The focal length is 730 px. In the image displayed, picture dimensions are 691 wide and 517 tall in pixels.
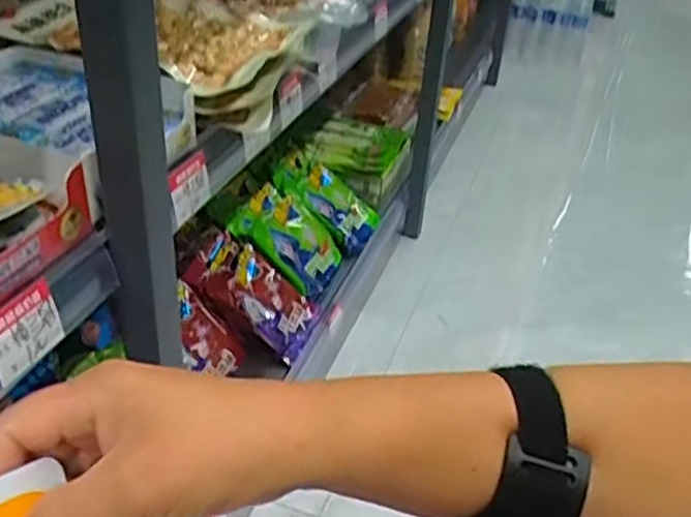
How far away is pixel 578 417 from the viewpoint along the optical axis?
31.0 cm

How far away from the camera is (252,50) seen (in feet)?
1.881

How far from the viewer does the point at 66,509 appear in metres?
0.266

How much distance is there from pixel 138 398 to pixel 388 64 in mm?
1340

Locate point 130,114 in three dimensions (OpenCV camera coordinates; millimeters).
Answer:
(-117, -79, 401)

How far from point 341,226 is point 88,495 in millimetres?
880

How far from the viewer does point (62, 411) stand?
0.282m

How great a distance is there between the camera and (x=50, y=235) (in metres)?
0.416

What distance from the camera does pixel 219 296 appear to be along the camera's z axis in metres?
0.905

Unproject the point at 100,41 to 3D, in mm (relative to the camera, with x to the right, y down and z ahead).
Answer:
(-127, -113, 382)

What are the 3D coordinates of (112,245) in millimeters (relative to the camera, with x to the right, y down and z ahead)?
(-146, -8, 459)

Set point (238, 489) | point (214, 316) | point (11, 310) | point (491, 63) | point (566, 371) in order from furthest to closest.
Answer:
point (491, 63)
point (214, 316)
point (11, 310)
point (566, 371)
point (238, 489)

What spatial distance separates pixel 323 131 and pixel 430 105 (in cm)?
19.3

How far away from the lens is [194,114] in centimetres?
53.5

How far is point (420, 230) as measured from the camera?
1351mm

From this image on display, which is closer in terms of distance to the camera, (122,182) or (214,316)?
(122,182)

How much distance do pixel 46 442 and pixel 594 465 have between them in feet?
0.721

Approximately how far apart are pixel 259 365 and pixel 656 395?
26.01 inches

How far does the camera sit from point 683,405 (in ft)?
1.016

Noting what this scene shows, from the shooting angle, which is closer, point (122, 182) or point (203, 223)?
point (122, 182)

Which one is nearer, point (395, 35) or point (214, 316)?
point (214, 316)

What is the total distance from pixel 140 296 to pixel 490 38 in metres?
1.465

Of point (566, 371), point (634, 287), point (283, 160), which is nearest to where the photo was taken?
point (566, 371)
